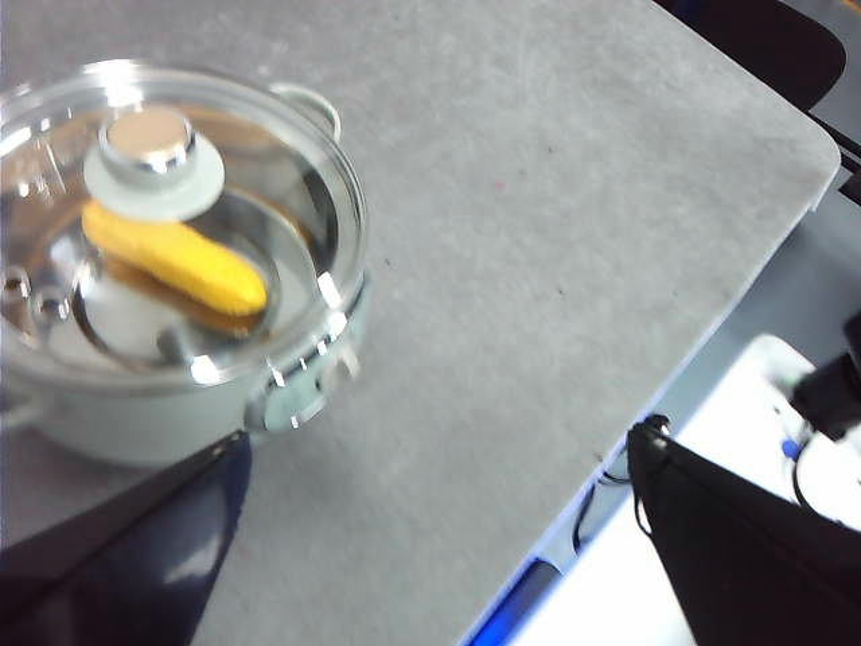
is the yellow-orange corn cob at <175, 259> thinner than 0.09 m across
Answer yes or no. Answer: yes
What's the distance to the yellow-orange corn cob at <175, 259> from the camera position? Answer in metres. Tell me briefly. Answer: It's roughly 0.407 m from the lens.
